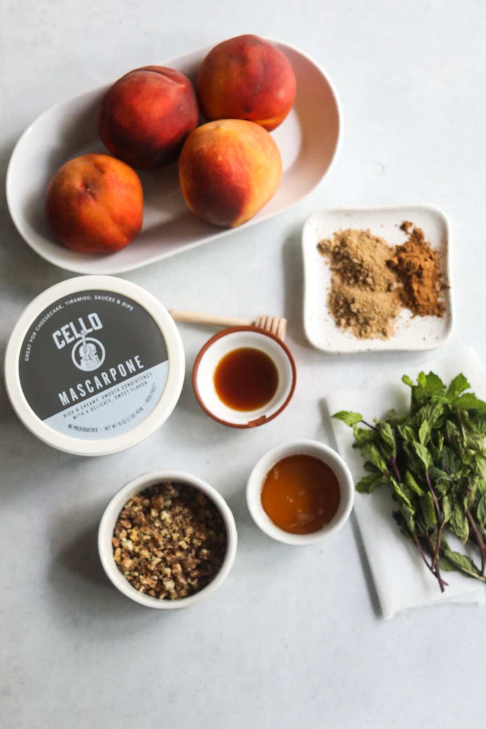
**How much is the width of the square speckled dish?
A: 259 millimeters B: 396 millimeters C: 111 millimeters D: 169 millimeters**
C

**How wide is the peach seen at [229, 171] from the gripper's point of view?
A: 69 millimeters B: 32 millimeters C: 47 millimeters**
A

**Say the depth of the white ceramic bowl seen at [112, 520].
A: 484 millimeters B: 244 millimeters C: 62 millimeters D: 123 millimeters**
A

**I'm about to grab the white ceramic bowl seen at [112, 520]. How wide is it?
A: 88 millimeters B: 194 millimeters C: 60 millimeters D: 131 millimeters**
A

**Which of these two is further from the camera: the peach seen at [229, 171], the square speckled dish?
A: the square speckled dish B: the peach**
A

